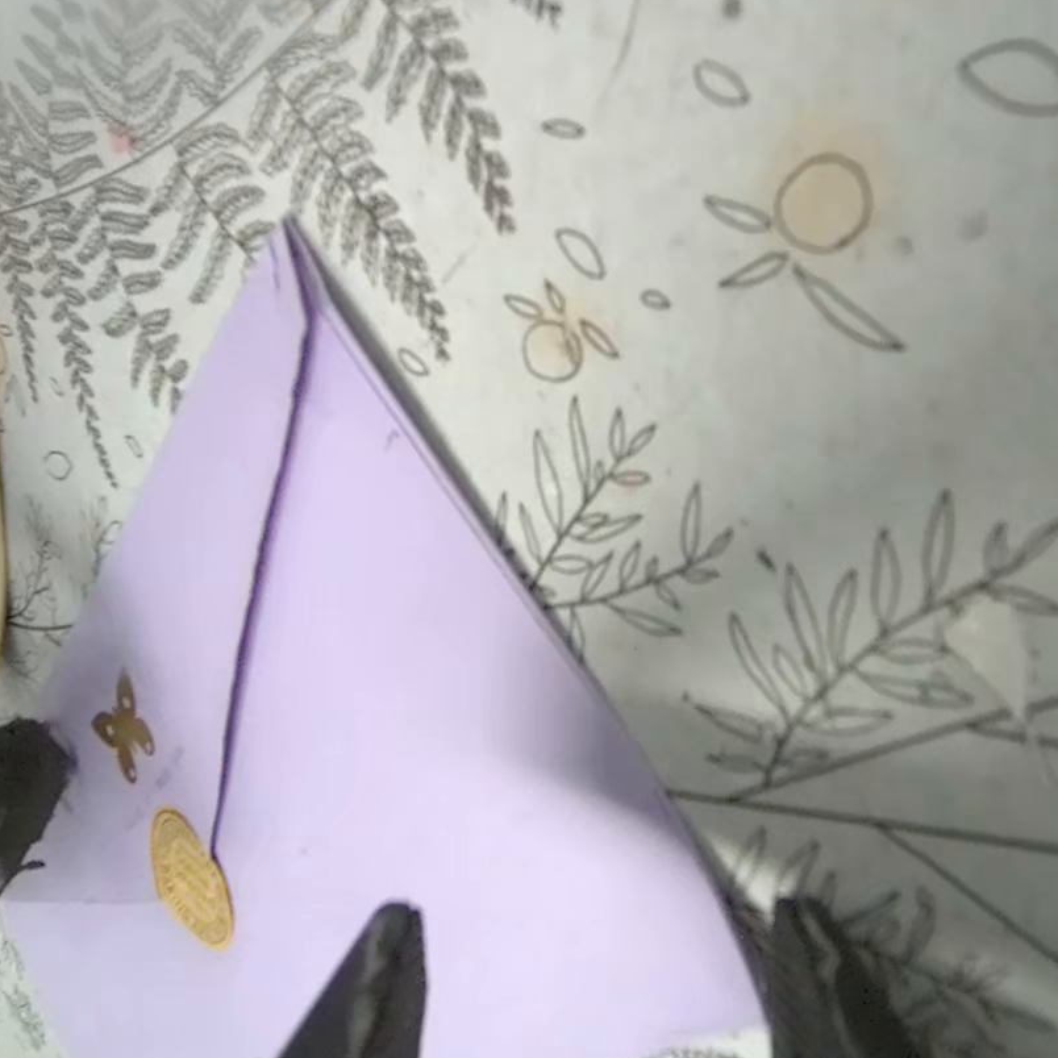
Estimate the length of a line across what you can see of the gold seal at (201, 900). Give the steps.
Physical size ≈ 2.7 cm
Endpoints: (151, 824), (229, 942)
Size in pixels = √((229 − 151)² + (942 − 824)²) = 141 px
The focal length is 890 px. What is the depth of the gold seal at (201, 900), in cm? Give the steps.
Depth = focal length × physical size / size in pixels = 890 × 2.7 / 141 = 17.0 cm
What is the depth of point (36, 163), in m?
0.154
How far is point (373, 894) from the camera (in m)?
0.138
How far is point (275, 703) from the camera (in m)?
0.142
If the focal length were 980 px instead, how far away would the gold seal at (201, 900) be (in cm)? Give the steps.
Depth = focal length × physical size / size in pixels = 980 × 2.7 / 141 = 18.8 cm
